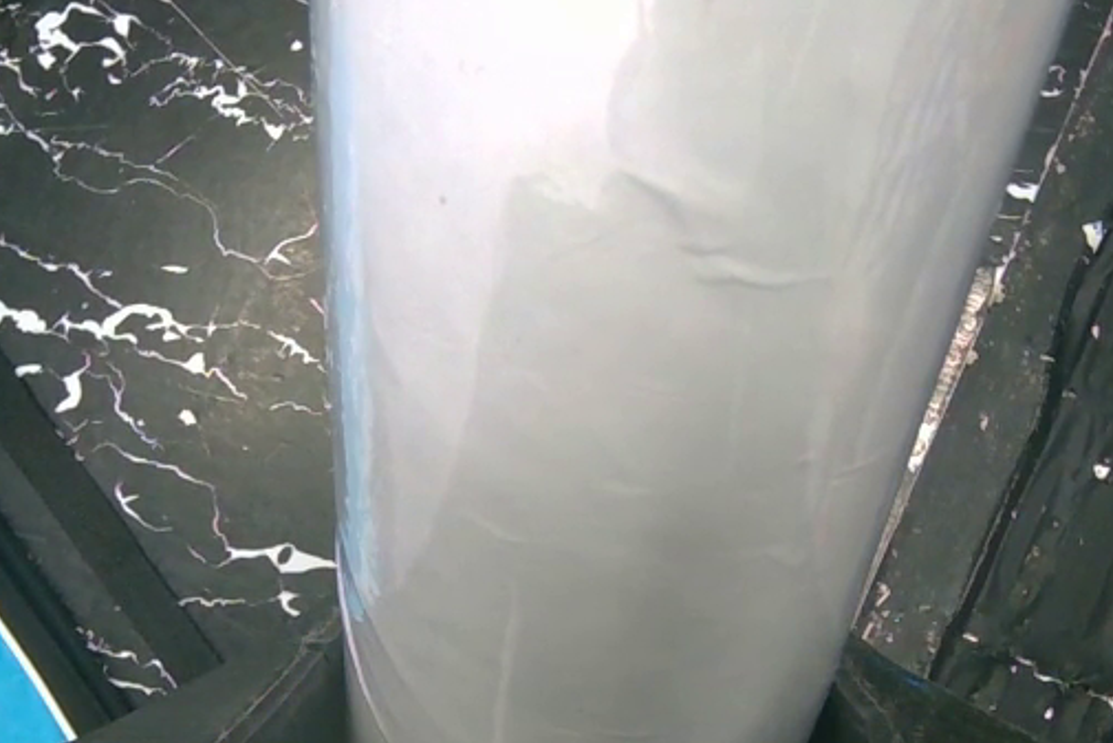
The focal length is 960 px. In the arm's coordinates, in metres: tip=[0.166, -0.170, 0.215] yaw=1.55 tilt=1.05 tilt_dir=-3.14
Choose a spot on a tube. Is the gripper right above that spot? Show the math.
Tube: pixel (668, 146)
Where the gripper would land: (570, 598)
Error right in the image ≈ 0.011 m
Error up in the image ≈ 0.025 m
Image right, in the arm's axes = (cos(yaw), sin(yaw)) = (cos(1.55), sin(1.55)) = (0.021, 1.000)
Image up, in the arm's axes = (-sin(yaw), cos(yaw)) = (-1.000, 0.021)
Move = error right × image right + error up × image up = 0.011 × (0.021, 1.000) + 0.025 × (-1.000, 0.021) = (-0.025, 0.012) m
New position = tip + move = (0.166, -0.170) + (-0.025, 0.012) = (0.141, -0.158) m
Length of the move = √((-0.025)² + 0.012²) = 0.028 m
Lined up (within 0.02 m)? 0.028 ≥ 0.02, so no
